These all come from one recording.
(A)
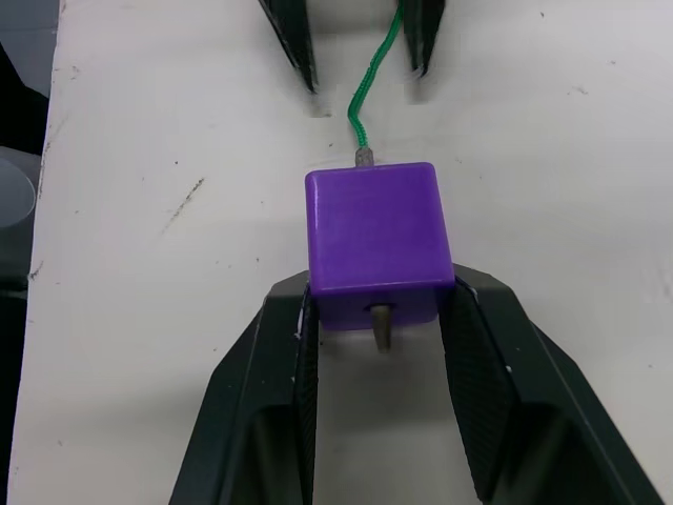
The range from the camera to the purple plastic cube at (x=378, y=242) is 82 millimetres.
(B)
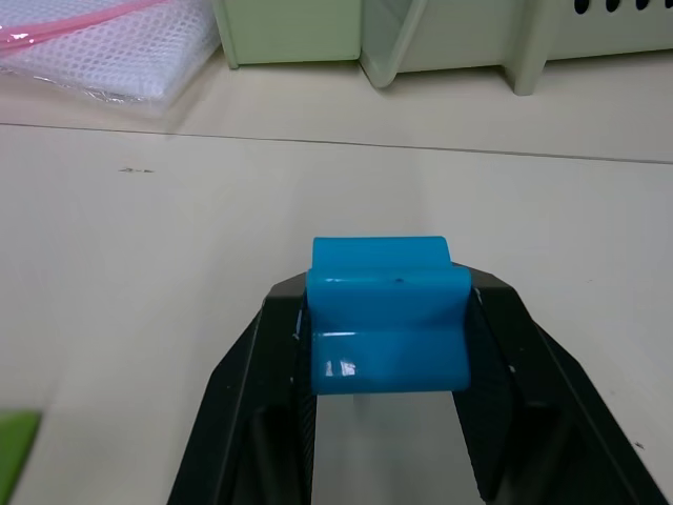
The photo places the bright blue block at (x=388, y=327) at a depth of 77 millimetres.
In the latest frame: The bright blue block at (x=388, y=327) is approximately 29 millimetres in width.
